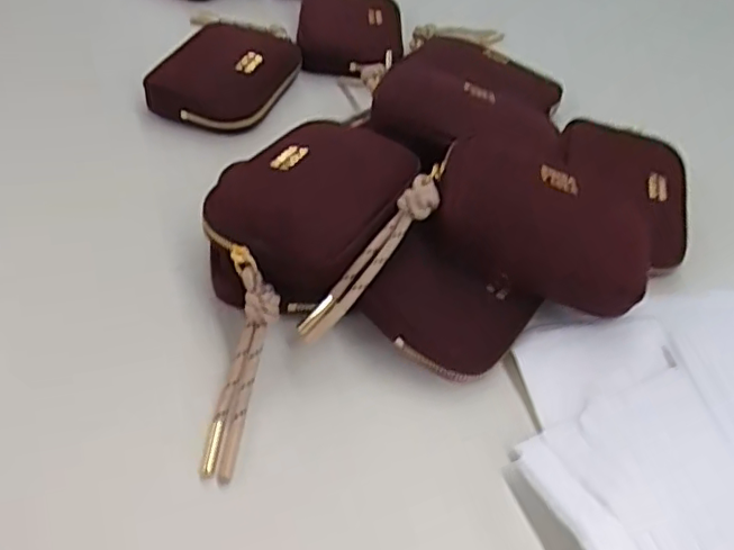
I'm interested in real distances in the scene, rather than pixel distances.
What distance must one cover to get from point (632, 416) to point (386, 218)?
14.8 centimetres

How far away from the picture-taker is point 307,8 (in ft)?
1.869

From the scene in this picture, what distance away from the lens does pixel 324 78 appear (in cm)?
52.0

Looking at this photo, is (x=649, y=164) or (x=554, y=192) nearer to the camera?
(x=554, y=192)

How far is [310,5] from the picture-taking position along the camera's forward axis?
57.4 centimetres

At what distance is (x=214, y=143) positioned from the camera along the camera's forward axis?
463 millimetres

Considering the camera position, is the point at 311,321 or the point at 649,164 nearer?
the point at 311,321

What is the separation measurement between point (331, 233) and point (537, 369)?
0.395ft

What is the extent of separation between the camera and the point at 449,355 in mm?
328

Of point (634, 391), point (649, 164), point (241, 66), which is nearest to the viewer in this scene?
point (634, 391)

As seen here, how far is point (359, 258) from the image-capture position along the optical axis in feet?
1.085

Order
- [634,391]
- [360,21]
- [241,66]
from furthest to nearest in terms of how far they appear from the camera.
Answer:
[360,21]
[241,66]
[634,391]

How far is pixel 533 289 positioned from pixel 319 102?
0.238m

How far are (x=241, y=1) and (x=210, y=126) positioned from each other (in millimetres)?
214

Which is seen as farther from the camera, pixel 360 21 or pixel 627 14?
pixel 627 14

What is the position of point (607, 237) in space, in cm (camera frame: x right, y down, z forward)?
(12.9, -2.0, 36.3)

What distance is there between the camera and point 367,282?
32.7 cm

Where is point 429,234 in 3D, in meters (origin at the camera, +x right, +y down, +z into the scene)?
(0.031, -0.020, 0.333)

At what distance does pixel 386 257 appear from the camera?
0.329 metres

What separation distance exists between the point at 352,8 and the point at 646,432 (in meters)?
0.410

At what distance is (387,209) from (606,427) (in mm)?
146

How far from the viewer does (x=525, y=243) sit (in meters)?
0.348

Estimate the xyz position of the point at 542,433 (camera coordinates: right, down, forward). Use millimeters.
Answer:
(79, 72, 307)
